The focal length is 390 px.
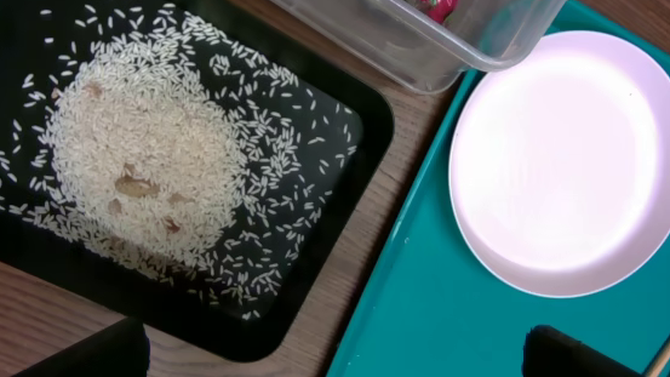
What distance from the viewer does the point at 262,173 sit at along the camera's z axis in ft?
0.877

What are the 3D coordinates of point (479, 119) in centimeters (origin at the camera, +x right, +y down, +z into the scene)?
(10.1, -4.8, 27.5)

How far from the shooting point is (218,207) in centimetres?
26.5

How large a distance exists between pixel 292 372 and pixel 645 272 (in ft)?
0.962

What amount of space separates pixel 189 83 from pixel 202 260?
117mm

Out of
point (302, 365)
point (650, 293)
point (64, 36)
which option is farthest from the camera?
point (650, 293)

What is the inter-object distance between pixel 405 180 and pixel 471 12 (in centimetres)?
12.3

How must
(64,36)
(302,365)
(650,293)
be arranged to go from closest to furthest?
(64,36)
(302,365)
(650,293)

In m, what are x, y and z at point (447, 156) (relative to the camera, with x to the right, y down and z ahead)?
(0.080, -0.022, 0.280)

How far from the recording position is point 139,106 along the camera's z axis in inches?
9.95

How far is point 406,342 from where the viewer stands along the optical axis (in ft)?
0.959

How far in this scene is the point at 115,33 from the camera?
0.248 m

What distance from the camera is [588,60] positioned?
27.4 centimetres

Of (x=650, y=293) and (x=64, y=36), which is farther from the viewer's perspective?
(x=650, y=293)

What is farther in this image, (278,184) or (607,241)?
(607,241)

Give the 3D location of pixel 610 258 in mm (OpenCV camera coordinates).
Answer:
(211, 54, 296)

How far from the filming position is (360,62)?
272 mm

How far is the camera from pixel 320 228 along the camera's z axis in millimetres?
276

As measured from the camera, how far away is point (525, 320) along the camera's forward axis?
30.4 centimetres

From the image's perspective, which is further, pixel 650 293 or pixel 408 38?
pixel 650 293

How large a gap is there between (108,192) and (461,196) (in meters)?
0.237

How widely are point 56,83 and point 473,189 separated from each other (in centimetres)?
28.3

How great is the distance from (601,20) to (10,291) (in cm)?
44.4
